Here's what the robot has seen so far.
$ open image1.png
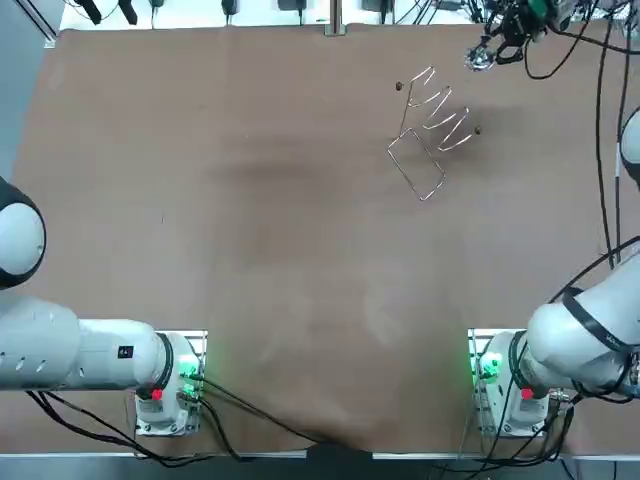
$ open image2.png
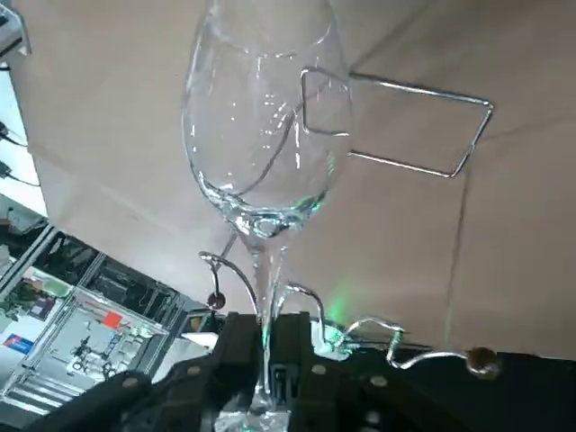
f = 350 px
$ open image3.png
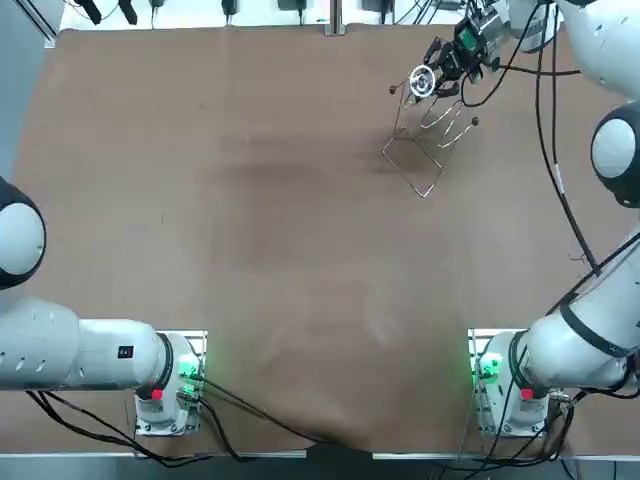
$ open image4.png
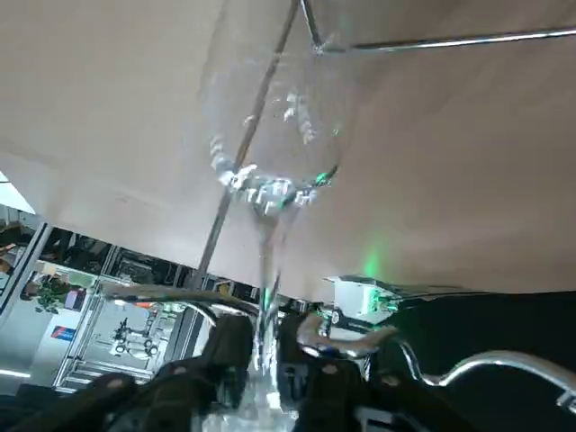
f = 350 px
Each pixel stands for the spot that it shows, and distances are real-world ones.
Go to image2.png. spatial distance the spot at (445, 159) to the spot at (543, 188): 114 mm.
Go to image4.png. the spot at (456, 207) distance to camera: 510 mm.
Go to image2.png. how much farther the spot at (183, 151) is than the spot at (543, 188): 215 mm.
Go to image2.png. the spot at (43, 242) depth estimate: 1416 mm.
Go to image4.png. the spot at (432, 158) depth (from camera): 414 mm.
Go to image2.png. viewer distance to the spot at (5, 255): 4245 mm.
